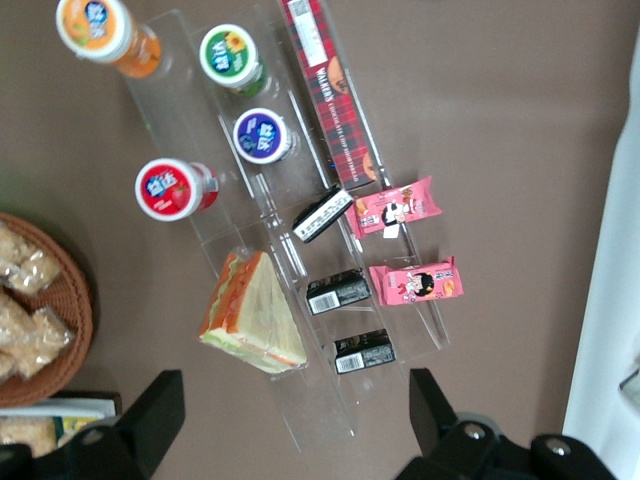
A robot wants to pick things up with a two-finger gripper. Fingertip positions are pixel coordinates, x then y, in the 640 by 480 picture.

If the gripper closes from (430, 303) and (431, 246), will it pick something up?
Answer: Yes

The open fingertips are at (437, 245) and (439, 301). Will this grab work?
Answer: Yes

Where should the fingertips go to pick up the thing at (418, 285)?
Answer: [[408, 249], [419, 306]]

